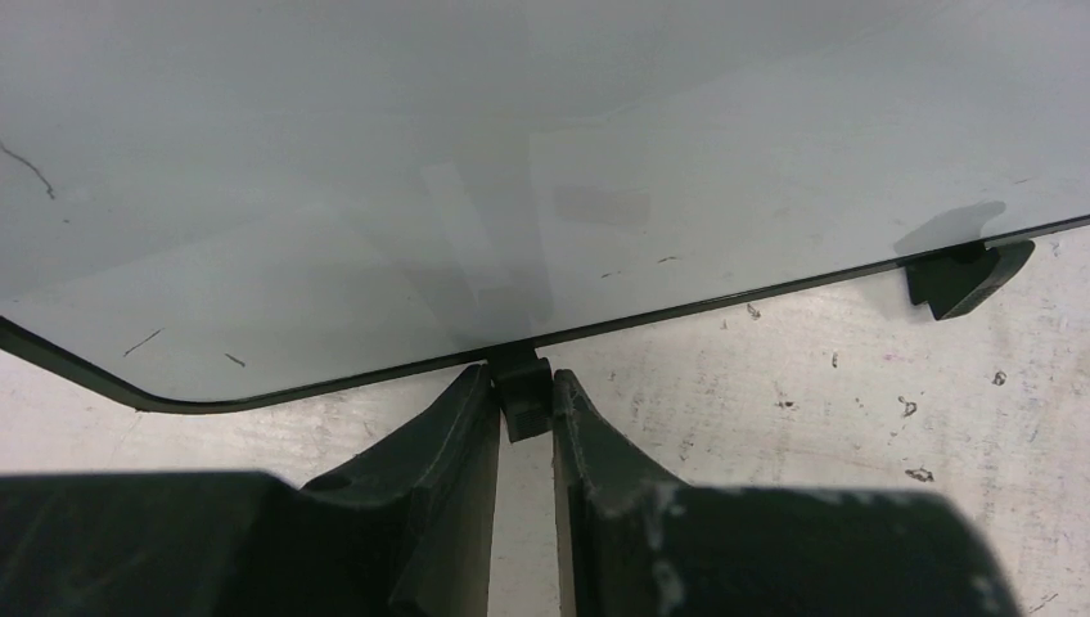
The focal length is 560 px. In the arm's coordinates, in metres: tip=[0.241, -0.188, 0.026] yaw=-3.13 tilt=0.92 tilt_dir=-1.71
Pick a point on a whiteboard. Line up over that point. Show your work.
Whiteboard: at (334, 189)
Spot straight below the gripper: (522, 378)
Offset right in the picture ≈ -0.037 m
Offset up in the picture ≈ 0.033 m
Picture right, in the arm's axes = (cos(yaw), sin(yaw)) = (cos(-3.13), sin(-3.13)) = (-1.000, -0.012)
Picture up, in the arm's axes = (-sin(yaw), cos(yaw)) = (0.012, -1.000)
Move = offset right · picture right + offset up · picture up = -0.037 · (-1.000, -0.012) + 0.033 · (0.012, -1.000) = (0.037, -0.033) m
New position = tip + move = (0.241, -0.188) + (0.037, -0.033) = (0.278, -0.221) m
Distance to move = √(0.037² + (-0.033)²) = 0.050 m
Lined up already (within 0.02 m)? 0.050 ≥ 0.02, so no
